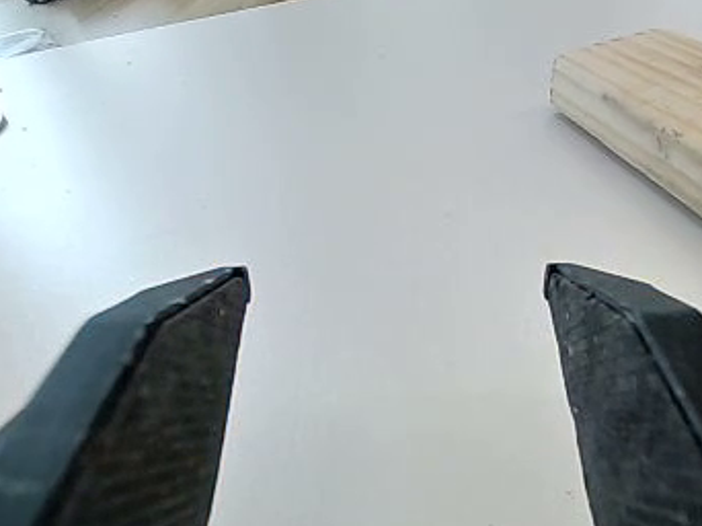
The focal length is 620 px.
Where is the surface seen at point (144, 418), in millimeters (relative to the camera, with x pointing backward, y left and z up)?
(-67, 22, -16)

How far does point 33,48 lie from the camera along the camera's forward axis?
0.527m

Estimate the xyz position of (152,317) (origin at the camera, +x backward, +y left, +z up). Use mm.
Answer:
(-74, 23, -6)

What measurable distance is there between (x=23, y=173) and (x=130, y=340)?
0.257m

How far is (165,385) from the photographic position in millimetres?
73

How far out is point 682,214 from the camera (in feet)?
0.524

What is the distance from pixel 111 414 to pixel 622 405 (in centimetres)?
5.5

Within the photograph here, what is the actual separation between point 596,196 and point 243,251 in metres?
0.107

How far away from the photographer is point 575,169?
0.185 m

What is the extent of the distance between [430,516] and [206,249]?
0.394 feet

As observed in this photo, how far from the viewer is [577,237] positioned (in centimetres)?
16.1

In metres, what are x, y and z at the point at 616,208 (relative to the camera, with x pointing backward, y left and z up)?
(-0.166, -0.073, 0.015)

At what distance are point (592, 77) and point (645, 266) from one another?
2.81 inches

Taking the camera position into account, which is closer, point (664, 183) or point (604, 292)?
point (604, 292)

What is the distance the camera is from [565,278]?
0.096 m

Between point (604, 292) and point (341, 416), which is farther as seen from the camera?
point (341, 416)

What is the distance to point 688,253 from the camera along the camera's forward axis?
14.7cm

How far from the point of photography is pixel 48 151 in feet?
0.996

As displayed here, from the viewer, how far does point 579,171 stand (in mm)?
184
